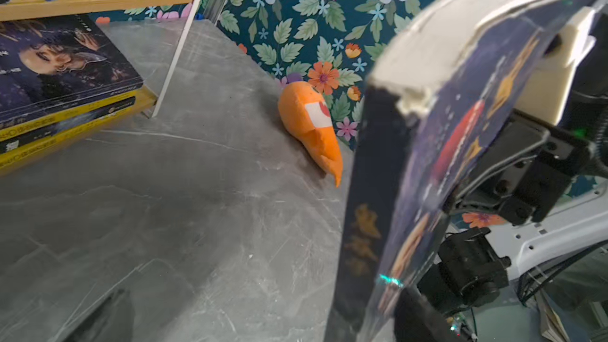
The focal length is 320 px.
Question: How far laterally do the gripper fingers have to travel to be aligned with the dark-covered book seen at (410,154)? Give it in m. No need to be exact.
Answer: right 0.03 m

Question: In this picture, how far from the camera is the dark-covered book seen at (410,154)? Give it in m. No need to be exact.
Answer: 0.07 m

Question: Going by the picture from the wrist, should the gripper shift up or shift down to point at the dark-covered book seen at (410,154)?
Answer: up

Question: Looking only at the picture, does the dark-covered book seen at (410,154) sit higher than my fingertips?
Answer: yes

